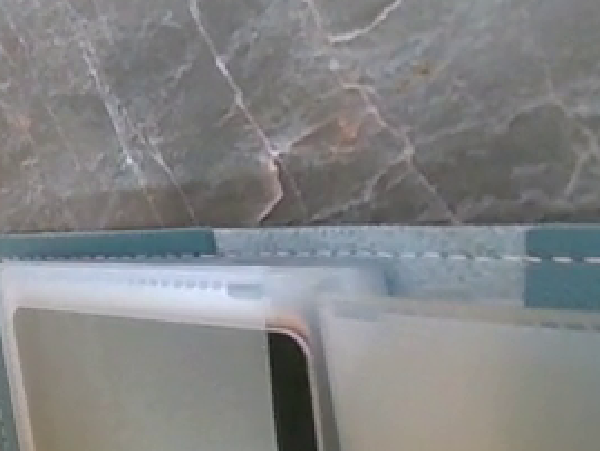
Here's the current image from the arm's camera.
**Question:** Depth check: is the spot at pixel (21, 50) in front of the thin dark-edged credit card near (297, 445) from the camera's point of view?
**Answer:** no

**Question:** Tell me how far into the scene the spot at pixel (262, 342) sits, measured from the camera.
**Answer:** about 4 inches

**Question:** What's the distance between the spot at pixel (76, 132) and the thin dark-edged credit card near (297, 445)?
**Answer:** about 2 inches

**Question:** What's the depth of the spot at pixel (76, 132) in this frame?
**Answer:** about 5 inches

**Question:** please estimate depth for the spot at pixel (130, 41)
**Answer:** about 4 inches

